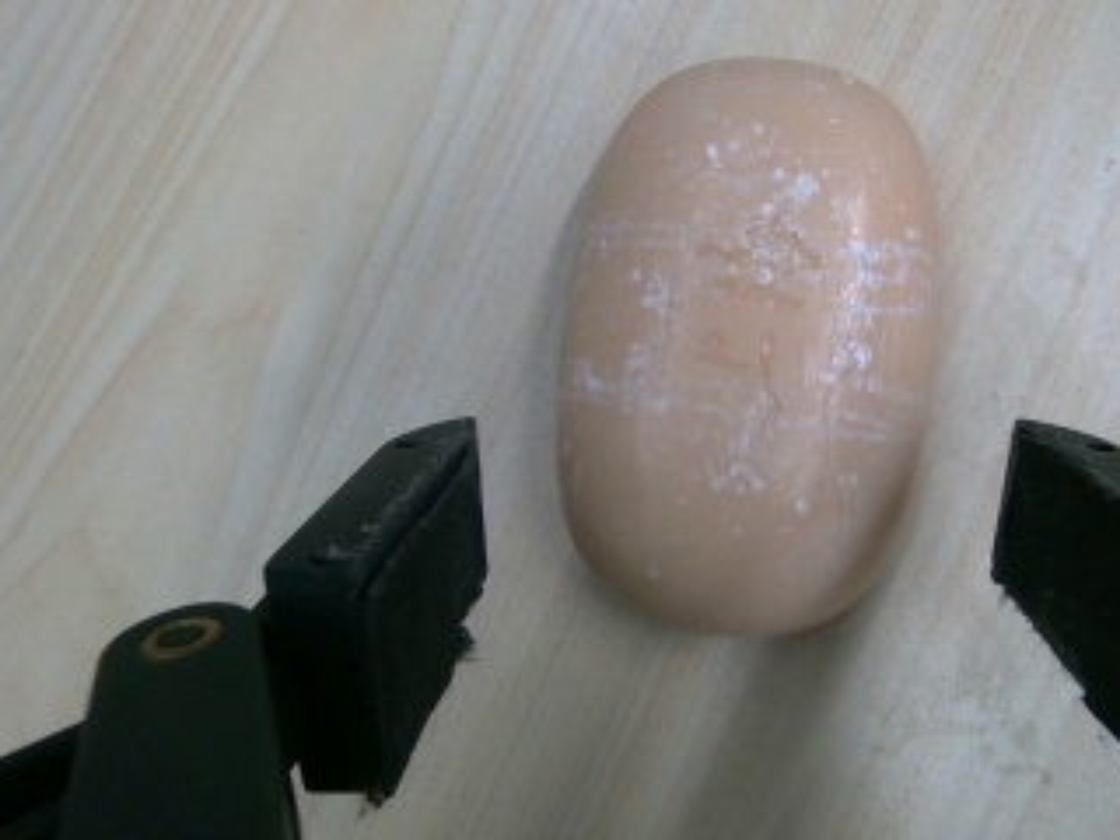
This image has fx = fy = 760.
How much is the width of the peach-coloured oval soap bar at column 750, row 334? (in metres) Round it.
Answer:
Somewhere near 0.05 metres.
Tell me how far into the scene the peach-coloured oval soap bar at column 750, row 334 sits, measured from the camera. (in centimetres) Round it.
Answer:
Maybe 11 centimetres.
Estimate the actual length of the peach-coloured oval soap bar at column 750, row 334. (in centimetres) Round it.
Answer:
Roughly 9 centimetres at its longest.
